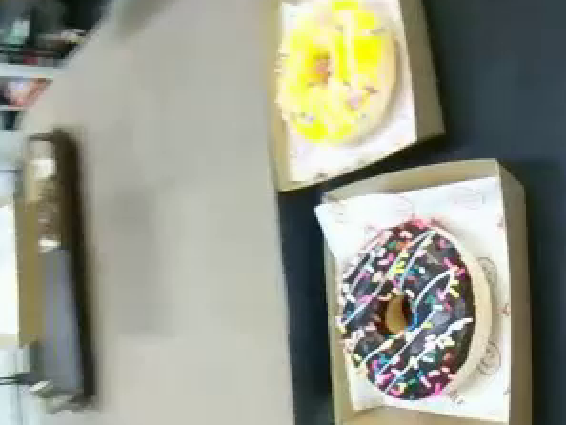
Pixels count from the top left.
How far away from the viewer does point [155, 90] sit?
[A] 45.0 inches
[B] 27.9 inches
B
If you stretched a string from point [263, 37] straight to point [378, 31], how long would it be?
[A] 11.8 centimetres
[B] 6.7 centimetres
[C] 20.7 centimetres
A
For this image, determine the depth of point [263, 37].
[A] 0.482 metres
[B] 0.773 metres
A
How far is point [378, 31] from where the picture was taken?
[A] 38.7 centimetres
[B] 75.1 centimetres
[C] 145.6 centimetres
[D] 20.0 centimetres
A
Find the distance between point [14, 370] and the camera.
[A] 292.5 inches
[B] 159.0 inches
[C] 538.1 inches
B
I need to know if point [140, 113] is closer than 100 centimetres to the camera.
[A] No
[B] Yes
B
